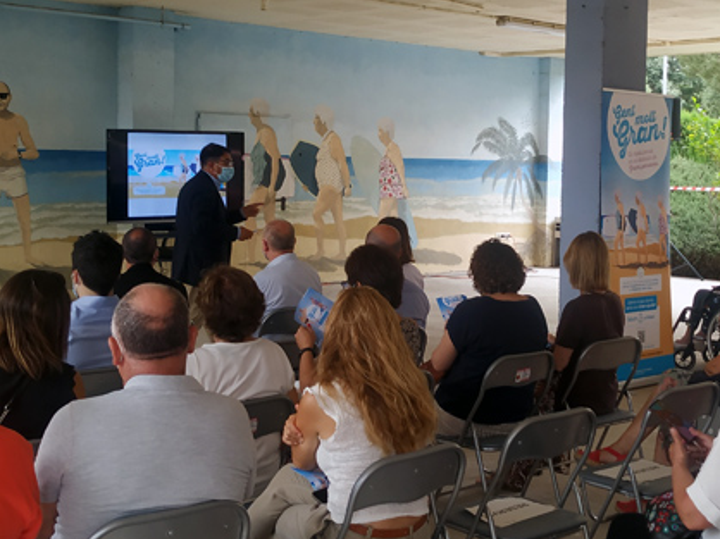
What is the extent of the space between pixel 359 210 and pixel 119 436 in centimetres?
1153

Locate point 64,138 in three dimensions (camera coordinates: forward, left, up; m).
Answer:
(11.34, 3.15, 1.42)

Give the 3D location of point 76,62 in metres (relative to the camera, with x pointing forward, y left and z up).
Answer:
(11.33, 3.03, 2.24)

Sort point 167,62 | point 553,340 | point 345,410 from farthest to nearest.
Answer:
point 167,62
point 553,340
point 345,410

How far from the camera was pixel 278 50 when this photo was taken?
12828 mm

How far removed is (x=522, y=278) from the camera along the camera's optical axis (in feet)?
15.1

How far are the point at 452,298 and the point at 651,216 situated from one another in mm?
2998

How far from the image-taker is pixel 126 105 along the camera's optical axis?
38.0 ft

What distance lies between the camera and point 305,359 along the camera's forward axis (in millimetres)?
3730

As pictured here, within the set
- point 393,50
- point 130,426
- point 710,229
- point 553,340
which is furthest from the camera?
point 710,229

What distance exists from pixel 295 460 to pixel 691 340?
5264mm

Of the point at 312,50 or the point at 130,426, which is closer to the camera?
the point at 130,426

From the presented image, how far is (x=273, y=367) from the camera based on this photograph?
3817mm

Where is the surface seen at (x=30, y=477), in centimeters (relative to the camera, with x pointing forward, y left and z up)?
(230, 70, -44)

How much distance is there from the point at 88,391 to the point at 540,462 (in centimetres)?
214

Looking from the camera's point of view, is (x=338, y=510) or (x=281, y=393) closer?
(x=338, y=510)

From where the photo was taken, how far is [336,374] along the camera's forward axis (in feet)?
9.56

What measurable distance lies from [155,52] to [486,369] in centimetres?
845

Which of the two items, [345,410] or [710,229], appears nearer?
[345,410]

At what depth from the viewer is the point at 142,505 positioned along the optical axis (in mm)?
2465

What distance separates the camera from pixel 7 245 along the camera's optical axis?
36.6ft

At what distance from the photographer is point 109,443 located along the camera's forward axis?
2440 millimetres

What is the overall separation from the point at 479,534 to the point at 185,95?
9540mm
